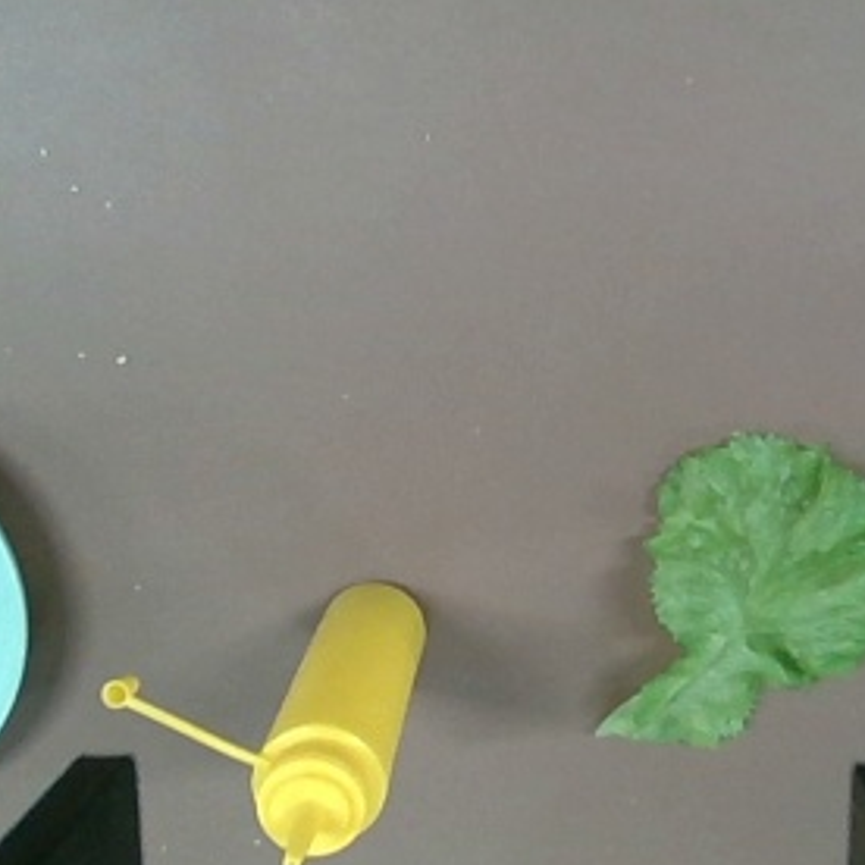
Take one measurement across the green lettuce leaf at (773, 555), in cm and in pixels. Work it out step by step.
Real size: about 14.4 cm
Edge pixels: (730, 737), (801, 442)
Size in pixels = sqrt((801 - 730)^2 + (737 - 442)^2) = 303 px
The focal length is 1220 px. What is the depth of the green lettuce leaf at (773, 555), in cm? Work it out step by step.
Depth = focal length * real size / size in pixels = 1220 * 14.4 / 303 = 58.0 cm
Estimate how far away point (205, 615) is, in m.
0.561
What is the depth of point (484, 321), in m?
0.535
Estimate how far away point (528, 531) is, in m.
0.553
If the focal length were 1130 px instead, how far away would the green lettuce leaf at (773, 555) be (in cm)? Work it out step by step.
Depth = focal length * real size / size in pixels = 1130 * 14.4 / 303 = 53.7 cm
